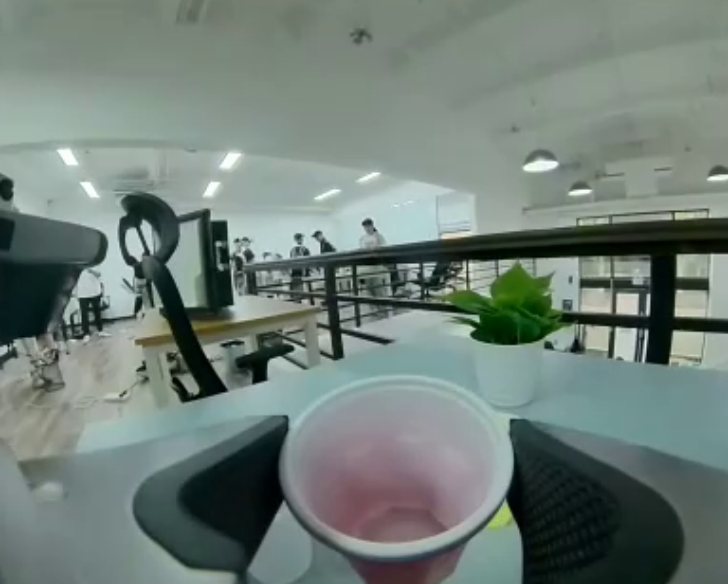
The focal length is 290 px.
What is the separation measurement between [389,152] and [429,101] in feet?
4.046

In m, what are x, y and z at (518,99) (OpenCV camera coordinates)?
(2.475, -3.189, 3.752)

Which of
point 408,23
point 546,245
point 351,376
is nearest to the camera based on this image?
point 351,376

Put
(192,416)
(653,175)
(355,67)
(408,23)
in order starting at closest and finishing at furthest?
(192,416)
(408,23)
(355,67)
(653,175)

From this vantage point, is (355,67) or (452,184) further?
(452,184)

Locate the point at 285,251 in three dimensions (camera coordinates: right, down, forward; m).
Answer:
(-1.736, -0.888, 6.225)

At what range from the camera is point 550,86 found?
325.6cm

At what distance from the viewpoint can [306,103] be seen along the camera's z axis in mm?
2971

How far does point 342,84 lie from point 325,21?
792 mm

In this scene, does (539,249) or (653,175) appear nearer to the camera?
(539,249)

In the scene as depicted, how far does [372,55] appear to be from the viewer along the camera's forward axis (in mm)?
3168

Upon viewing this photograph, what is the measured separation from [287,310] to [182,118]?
2.388 m

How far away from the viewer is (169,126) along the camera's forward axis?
7.302 ft

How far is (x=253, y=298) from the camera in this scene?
6.280ft

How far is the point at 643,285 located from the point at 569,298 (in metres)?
1.895

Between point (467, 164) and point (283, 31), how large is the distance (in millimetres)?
3798

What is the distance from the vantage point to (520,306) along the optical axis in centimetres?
34.0

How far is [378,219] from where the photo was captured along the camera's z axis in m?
6.255

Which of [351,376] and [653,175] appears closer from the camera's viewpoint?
[351,376]

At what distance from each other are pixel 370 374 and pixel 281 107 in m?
3.306

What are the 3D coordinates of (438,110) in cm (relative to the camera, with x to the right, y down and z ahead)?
(118.4, -300.5, 414.7)

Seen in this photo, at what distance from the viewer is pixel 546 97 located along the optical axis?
11.530 feet

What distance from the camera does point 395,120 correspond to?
148.01 inches
